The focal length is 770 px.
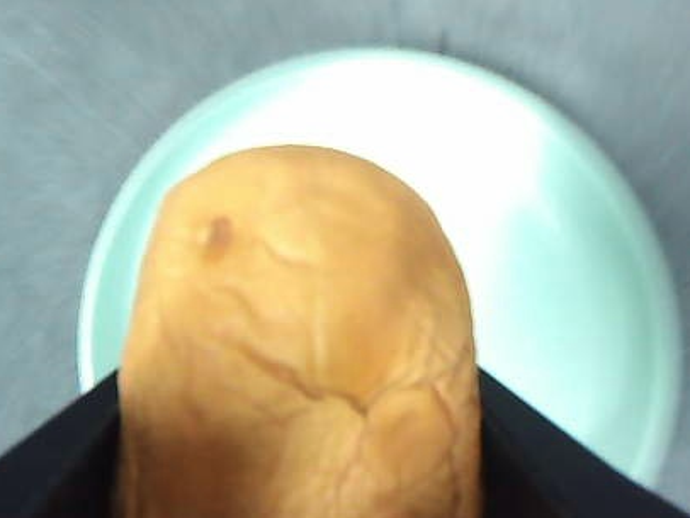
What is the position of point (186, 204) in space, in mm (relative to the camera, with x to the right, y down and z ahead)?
(-21, -7, 98)

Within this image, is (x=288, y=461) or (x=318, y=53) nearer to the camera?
(x=288, y=461)

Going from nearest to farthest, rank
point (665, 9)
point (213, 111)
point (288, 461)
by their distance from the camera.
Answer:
point (288, 461)
point (213, 111)
point (665, 9)

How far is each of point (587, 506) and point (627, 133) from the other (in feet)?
0.80

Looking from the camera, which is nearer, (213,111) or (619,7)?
(213,111)

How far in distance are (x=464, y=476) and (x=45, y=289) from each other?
0.25 m

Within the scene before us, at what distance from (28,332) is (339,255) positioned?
0.24m

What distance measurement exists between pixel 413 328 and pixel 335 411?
0.046 ft

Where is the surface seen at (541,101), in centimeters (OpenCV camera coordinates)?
(7.5, -6.1, 29.8)

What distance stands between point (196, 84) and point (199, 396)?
0.780 feet

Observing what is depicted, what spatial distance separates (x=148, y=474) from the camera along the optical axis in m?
0.09

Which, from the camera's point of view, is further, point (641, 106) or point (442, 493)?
point (641, 106)

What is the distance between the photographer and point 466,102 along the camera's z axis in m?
0.28

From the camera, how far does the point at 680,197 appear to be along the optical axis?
0.962 ft

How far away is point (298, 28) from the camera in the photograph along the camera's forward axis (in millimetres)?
304

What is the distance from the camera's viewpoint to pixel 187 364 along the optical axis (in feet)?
0.29

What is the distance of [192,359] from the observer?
87 mm

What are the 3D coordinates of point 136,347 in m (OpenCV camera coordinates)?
(-0.025, 0.011, 0.094)

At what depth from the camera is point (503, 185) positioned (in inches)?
11.32

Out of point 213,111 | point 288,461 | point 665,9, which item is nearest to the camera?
point 288,461

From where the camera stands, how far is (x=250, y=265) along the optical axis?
9.0cm

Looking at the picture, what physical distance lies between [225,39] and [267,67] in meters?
0.02

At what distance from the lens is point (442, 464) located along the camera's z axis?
0.09 meters
